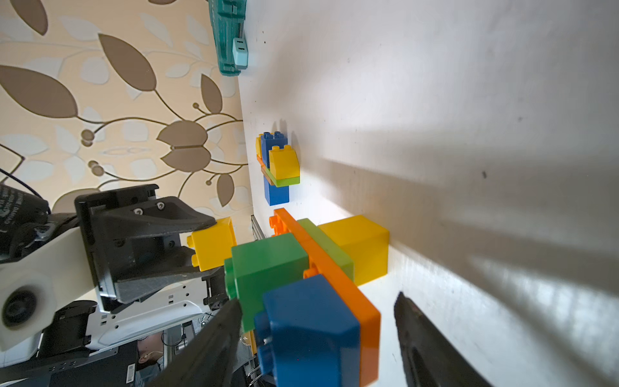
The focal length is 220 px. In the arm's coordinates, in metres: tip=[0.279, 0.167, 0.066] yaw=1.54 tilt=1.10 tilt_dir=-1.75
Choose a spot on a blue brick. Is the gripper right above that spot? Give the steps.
Blue brick: pixel (308, 325)
Spot straight below the gripper: (411, 271)
Gap right in the image: about 0.014 m, ignoring height (the point only appears left of the landing spot because of the viewpoint)
Gap up in the image: about 0.013 m, ignoring height (the point only appears below the landing spot because of the viewpoint)
Image right, in the arm's axes = (cos(yaw), sin(yaw)) = (cos(1.54), sin(1.54)) = (0.031, 1.000)
Image up, in the arm's axes = (-sin(yaw), cos(yaw)) = (-1.000, 0.031)
Move = gap right * image right + gap up * image up = 0.014 * (0.031, 1.000) + 0.013 * (-1.000, 0.031) = (-0.013, 0.014) m
Target = tip + move = (0.279, 0.167) + (-0.013, 0.014) = (0.266, 0.181) m
Length of the move = sqrt((-0.013)^2 + 0.014^2) = 0.019 m
Lined up (within 0.02 m)? 0.019 < 0.02, so yes
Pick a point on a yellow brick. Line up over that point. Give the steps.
Yellow brick: pixel (362, 248)
Spot straight below the gripper: (411, 271)
Gap right in the image: about -0.021 m
Gap up in the image: about 0.007 m
Image right, in the arm's axes = (cos(yaw), sin(yaw)) = (cos(1.54), sin(1.54)) = (0.031, 1.000)
Image up, in the arm's axes = (-sin(yaw), cos(yaw)) = (-1.000, 0.031)
Move = gap right * image right + gap up * image up = -0.021 * (0.031, 1.000) + 0.007 * (-1.000, 0.031) = (-0.008, -0.021) m
Target = tip + move = (0.279, 0.167) + (-0.008, -0.021) = (0.271, 0.146) m
Length of the move = sqrt((-0.008)^2 + (-0.021)^2) = 0.022 m
Lined up before moving (within 0.02 m)? 0.022 >= 0.02, so no
